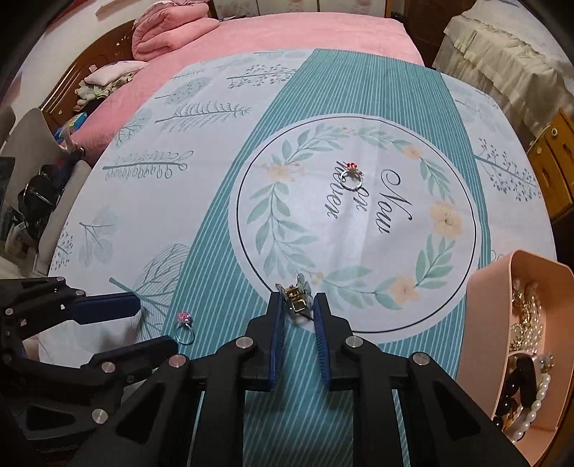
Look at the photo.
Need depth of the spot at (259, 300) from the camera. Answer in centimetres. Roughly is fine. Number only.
14
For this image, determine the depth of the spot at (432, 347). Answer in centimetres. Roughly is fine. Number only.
11
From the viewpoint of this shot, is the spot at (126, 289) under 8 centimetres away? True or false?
false
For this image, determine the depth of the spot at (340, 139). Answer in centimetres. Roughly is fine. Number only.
18
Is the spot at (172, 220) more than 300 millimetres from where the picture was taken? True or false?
false
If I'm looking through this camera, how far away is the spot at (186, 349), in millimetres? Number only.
127
